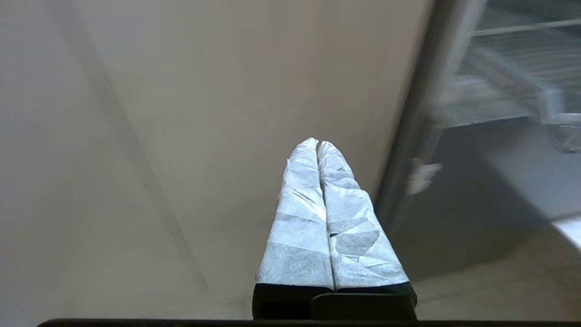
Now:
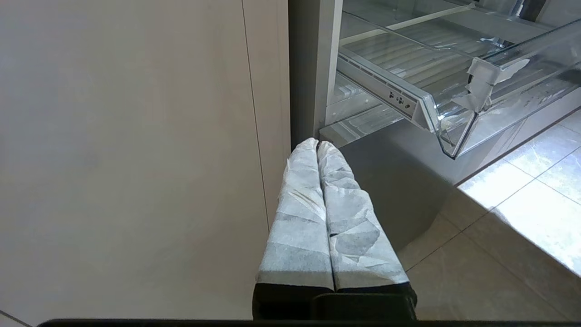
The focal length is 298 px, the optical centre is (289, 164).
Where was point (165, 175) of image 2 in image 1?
[294, 116]
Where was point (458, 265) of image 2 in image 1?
[534, 303]
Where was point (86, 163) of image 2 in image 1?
[248, 88]
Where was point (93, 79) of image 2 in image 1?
[277, 23]
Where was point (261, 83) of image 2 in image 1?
[392, 54]
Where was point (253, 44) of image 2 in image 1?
[398, 18]
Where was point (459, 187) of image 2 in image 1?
[554, 223]
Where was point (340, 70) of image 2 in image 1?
[465, 58]
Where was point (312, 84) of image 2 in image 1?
[437, 65]
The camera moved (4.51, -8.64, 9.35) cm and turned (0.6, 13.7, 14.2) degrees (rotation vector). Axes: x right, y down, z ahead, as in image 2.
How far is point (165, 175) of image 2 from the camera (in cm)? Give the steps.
In image 1: (294, 116)
Lens distortion: small
With the camera's turn undone = (294, 116) rotated by (-0.6, -13.7, -14.2) degrees = (210, 127)
Disparity in y = 127 - 175 = -48 px
Pixels from centre = 127 - 164 = -37 px
Depth = (focal length × move down - pixels from centre × move ahead) / disparity = (298 × (-8.64) - (-37) × 9.35) / (-48) = (-2574.72 - (-345.95)) / (-48) = -2228.77 / (-48) = 46.4 cm
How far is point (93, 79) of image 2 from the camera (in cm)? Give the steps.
In image 1: (277, 23)
Lens distortion: small
With the camera's turn undone = (277, 23) rotated by (-0.6, -13.7, -14.2) degrees = (168, 36)
Disparity in x = 168 - 93 = 75 px
Pixels from centre = 168 - 289 = -121 px
Depth = (focal length × move right - pixels from centre × move ahead) / disparity = (298 × 4.51 - (-121) × 9.35) / 75 = (1343.98 - (-1131.35)) / 75 = 2475.33 / 75 = 33.0 cm
